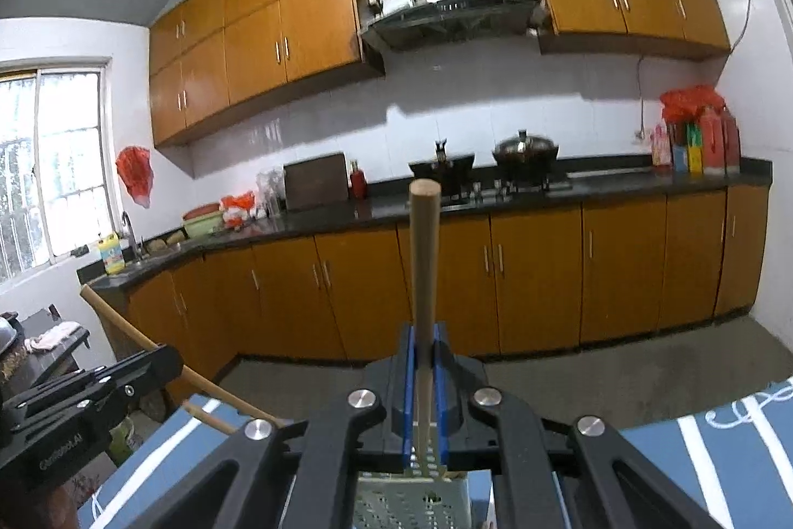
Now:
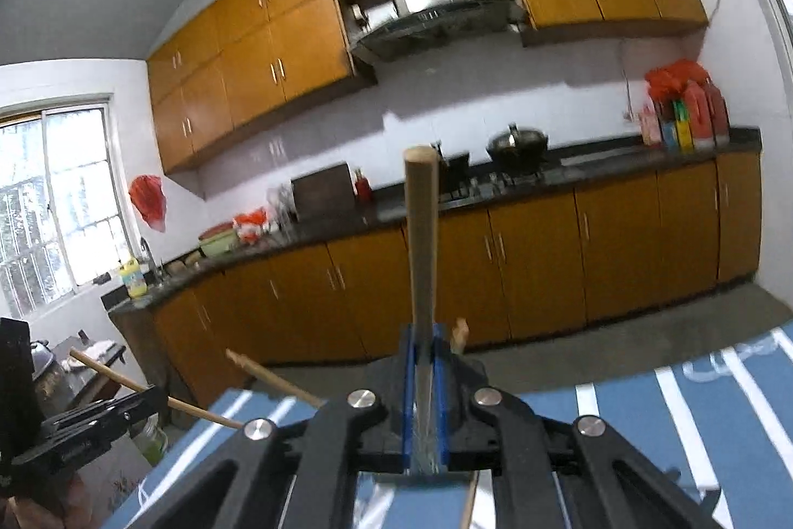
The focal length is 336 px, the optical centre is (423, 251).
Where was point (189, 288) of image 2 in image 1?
[168, 269]
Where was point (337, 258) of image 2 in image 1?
[324, 253]
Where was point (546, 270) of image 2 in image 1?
[544, 286]
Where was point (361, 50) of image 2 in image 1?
[372, 36]
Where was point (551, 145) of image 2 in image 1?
[560, 156]
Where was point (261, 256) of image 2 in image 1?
[245, 243]
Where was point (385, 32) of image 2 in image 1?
[400, 19]
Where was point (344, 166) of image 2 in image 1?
[341, 156]
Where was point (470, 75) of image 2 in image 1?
[482, 75]
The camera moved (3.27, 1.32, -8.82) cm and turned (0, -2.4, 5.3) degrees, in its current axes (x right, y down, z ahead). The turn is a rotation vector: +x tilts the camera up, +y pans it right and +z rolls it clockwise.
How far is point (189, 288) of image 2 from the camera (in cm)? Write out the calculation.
Match in image 1: (168, 269)
Lens distortion: too large to triangulate
Depth ≈ 145.4 cm
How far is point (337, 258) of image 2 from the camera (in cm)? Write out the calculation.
Match in image 1: (324, 253)
Lens distortion: small
With the camera's turn undone = (324, 253) rotated by (0, 2.4, -5.3) degrees = (340, 261)
Disparity in x = 340 - 337 = 3 px, too small to triangulate
Depth ≈ 154.1 cm
